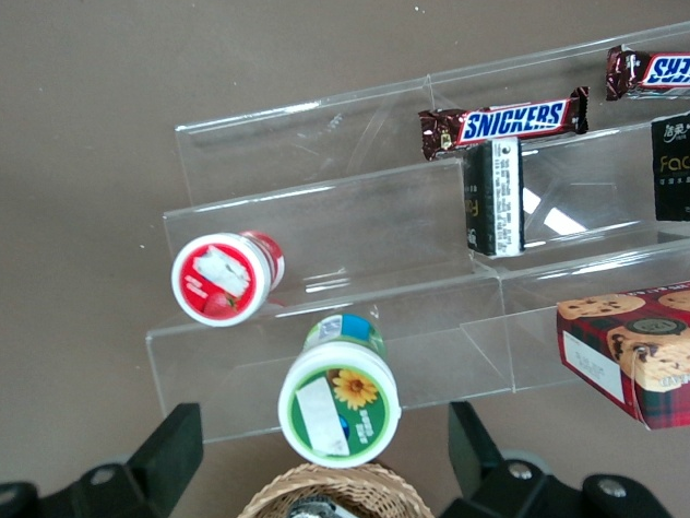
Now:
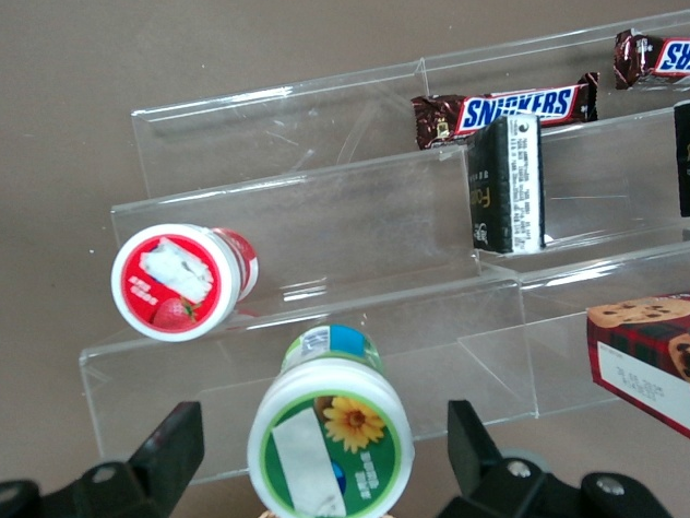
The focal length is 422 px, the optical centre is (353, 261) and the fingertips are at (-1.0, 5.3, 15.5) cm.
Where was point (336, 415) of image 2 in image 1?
[342, 383]
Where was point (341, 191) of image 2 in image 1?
[354, 199]
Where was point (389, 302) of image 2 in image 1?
[390, 296]
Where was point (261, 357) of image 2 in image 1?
[288, 339]
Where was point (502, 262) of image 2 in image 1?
[489, 262]
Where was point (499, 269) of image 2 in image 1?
[486, 268]
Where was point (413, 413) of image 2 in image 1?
[409, 386]
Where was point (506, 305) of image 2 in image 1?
[488, 299]
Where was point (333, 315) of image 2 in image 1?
[345, 306]
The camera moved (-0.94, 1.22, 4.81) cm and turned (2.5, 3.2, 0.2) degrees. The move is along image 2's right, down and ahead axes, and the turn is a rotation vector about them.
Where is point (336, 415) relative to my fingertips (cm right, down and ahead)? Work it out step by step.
Same point in image 1: (342, 383)
Lens distortion: small
Corrected for the turn = (342, 383) rotated by (-2.5, -3.2, -0.2) degrees = (319, 404)
Disparity in x = 319 - 336 = -17 px
Pixels from centre = 319 - 353 = -34 px
Depth = (focal length * move right - pixels from centre * move ahead) / disparity = (422 * (-0.94) - (-34) * 4.81) / (-17) = (-396.68 - (-163.54)) / (-17) = -233.14 / (-17) = 13.7 cm
Right of the camera = (x - centre x) * depth / focal length = (336 - 353) * 13.7 / 422 = -0.6 cm
Down from the camera = (y - centre y) * depth / focal length = (415 - 261) * 13.7 / 422 = 5.0 cm
Offset = (right, down, depth) - fingertips = (-0.6, 5.0, 13.7) - (-1.0, 5.3, 15.5) = (0.4, -0.3, -1.8) cm
Would the fingertips close on that exact spot? yes
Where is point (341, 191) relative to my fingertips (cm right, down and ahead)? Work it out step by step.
Same point in image 1: (354, 199)
Lens distortion: small
Corrected for the turn = (354, 199) rotated by (-2.5, -3.2, -0.2) degrees = (330, 218)
Disparity in y = 218 - 191 = 27 px
Pixels from centre = 218 - 261 = -43 px
Depth = (focal length * move down - pixels from centre * move ahead) / disparity = (422 * 1.22 - (-43) * 4.81) / 27 = (514.84 - (-206.83)) / 27 = 721.67 / 27 = 26.7 cm
Right of the camera = (x - centre x) * depth / focal length = (341 - 353) * 26.7 / 422 = -0.8 cm
Down from the camera = (y - centre y) * depth / focal length = (191 - 261) * 26.7 / 422 = -4.4 cm
Offset = (right, down, depth) - fingertips = (-0.8, -4.4, 26.7) - (-1.0, 5.3, 15.5) = (0.2, -9.7, 11.2) cm
Would the fingertips close on that exact spot? no
